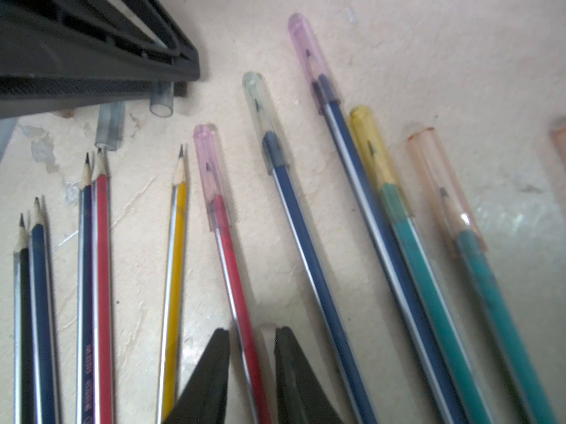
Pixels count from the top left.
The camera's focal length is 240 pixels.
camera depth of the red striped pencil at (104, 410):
10.3 centimetres
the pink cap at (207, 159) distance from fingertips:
7.8 centimetres
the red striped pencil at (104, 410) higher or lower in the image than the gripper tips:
Lower
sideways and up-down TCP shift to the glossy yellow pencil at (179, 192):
Left by 3.5 centimetres, then up by 4.5 centimetres
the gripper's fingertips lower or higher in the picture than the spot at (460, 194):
Lower
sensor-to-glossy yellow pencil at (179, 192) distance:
11.2 centimetres
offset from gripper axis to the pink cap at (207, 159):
Left by 2.2 centimetres, then up by 5.7 centimetres
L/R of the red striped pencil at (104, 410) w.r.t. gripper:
Left
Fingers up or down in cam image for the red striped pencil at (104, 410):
Down
